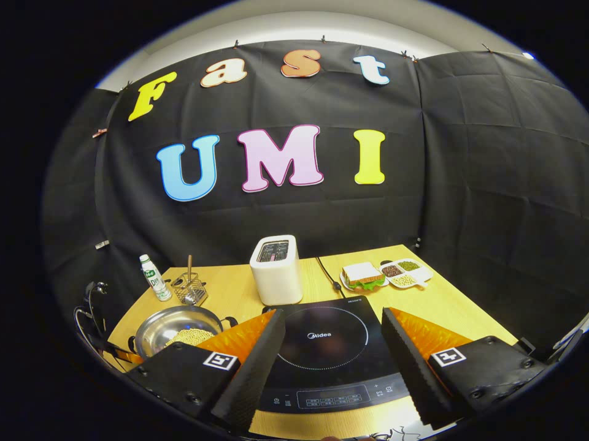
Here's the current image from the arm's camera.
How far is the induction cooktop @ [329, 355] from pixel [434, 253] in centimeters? 93.9 cm or so.
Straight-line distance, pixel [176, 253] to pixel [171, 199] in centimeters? It comes to 30.9 cm.
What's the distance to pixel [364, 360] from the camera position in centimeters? The depth is 25.0 cm.
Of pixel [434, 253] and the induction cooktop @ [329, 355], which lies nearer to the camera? The induction cooktop @ [329, 355], by the look of it.
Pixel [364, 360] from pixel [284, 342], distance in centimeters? ~16.9 cm
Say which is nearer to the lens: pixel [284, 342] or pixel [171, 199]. It's pixel [284, 342].
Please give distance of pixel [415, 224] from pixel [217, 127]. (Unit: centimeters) Estimated: 120.1 cm.
